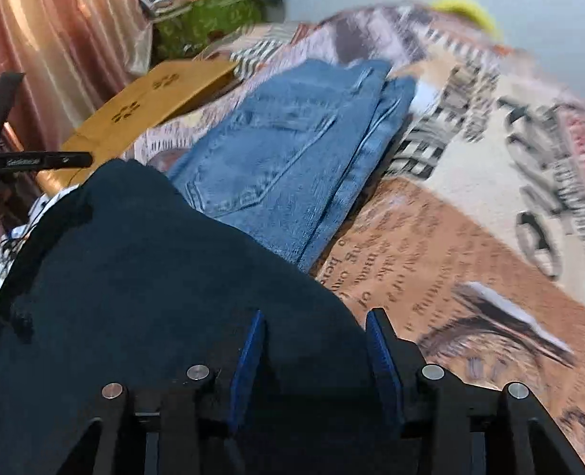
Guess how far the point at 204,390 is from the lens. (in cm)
6.8 cm
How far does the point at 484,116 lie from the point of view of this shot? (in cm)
29.8 cm
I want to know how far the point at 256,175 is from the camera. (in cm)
21.8 cm
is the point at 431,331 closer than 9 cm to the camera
No
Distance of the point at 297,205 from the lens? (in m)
0.181 m
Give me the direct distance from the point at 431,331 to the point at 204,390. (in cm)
13.4 cm
